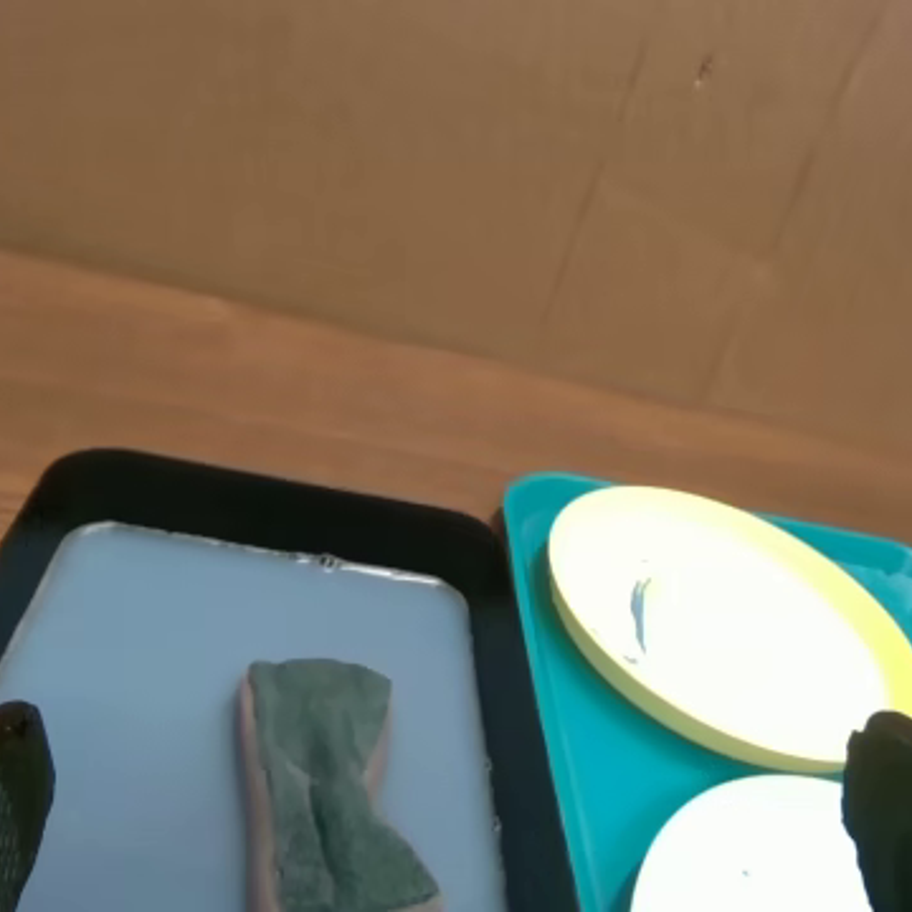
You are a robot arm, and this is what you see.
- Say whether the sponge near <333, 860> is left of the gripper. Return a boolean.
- true
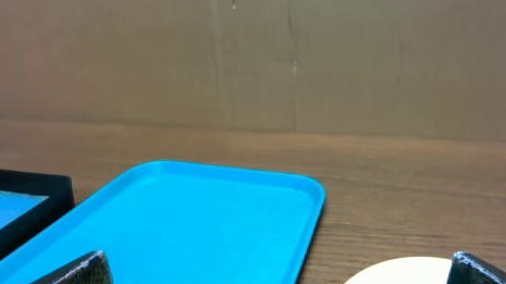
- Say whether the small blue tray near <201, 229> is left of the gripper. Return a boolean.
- true
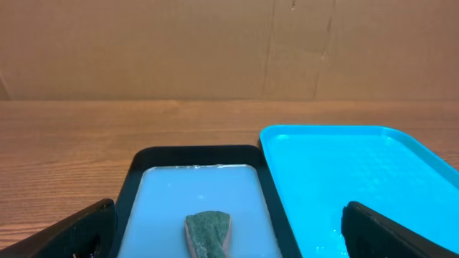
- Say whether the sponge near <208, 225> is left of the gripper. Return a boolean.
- true
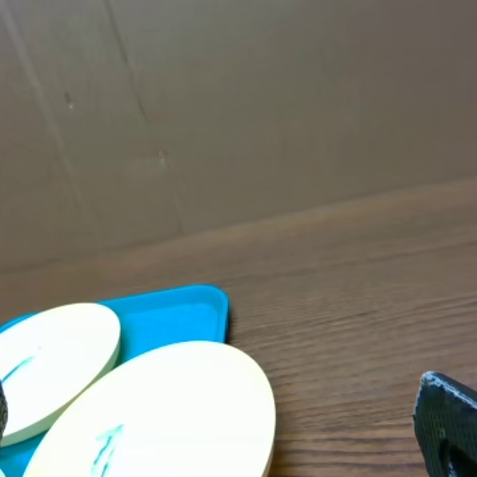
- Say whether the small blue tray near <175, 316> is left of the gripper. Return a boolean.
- true
